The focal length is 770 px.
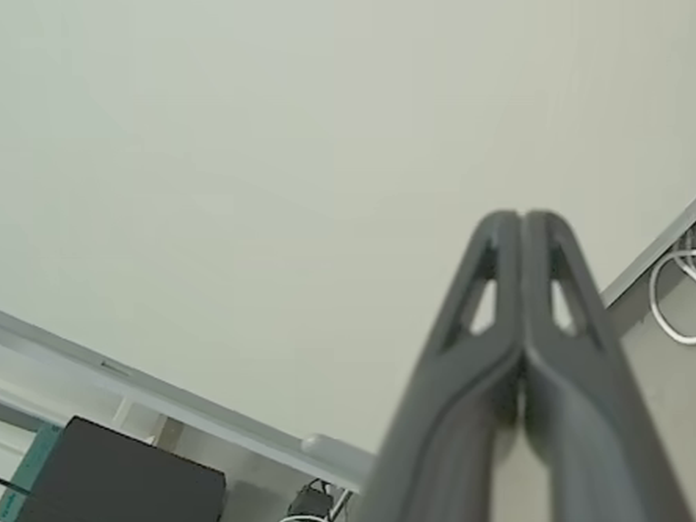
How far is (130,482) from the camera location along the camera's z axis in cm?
236.8

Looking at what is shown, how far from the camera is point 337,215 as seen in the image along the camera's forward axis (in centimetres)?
84.9

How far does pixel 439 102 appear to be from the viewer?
0.75m

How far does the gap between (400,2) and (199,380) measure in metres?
0.56

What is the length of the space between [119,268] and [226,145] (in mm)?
213

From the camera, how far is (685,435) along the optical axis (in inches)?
29.78

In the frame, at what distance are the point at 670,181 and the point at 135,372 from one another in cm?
68.4

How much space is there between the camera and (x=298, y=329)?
0.96 m

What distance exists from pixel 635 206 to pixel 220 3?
1.524ft

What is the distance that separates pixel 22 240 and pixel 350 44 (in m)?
0.43

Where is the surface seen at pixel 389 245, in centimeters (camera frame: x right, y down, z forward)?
(4.6, -1.7, 86.6)

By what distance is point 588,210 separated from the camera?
0.80m

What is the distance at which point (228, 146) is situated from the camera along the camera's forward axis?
0.81m

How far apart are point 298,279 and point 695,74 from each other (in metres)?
0.49

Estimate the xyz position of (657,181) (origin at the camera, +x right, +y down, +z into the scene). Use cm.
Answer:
(32.7, -8.4, 77.2)

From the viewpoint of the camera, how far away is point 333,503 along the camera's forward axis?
150.5 centimetres

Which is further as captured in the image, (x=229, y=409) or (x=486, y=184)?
(x=229, y=409)

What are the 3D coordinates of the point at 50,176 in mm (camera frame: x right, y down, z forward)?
(-297, -89, 864)

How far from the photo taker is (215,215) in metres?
0.87
